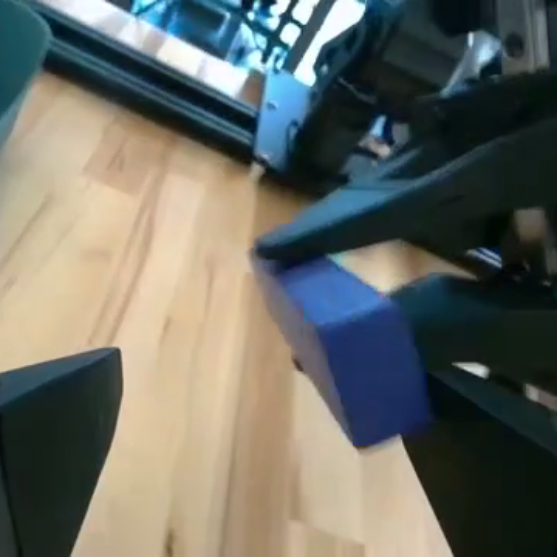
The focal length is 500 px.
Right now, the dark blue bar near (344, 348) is 1.1 in from the gripper tips.
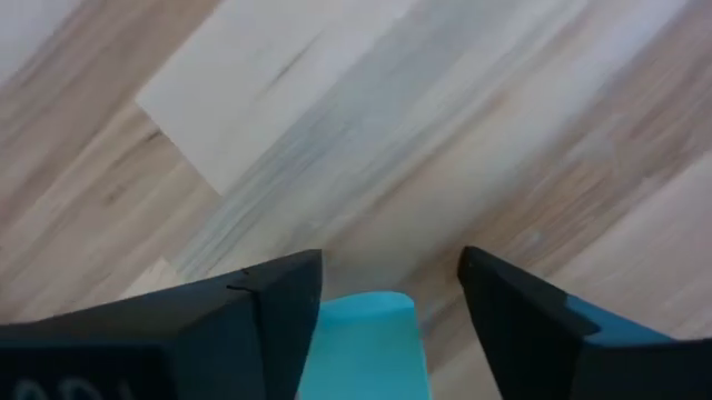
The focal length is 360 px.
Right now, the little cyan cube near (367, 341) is 1.0 in from the gripper tips.
